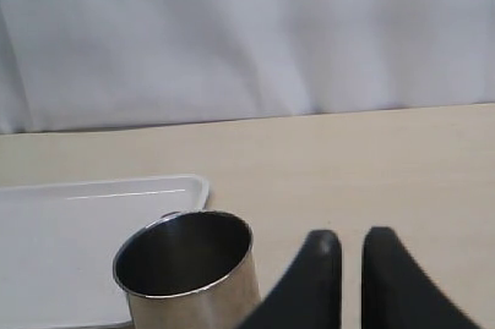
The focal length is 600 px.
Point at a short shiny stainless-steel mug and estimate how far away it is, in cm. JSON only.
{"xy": [186, 272], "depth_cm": 40.9}
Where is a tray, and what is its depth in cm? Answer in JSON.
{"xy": [26, 251], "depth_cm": 51.7}
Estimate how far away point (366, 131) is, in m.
0.668
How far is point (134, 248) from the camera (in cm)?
37.2
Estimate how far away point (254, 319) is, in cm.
8.1
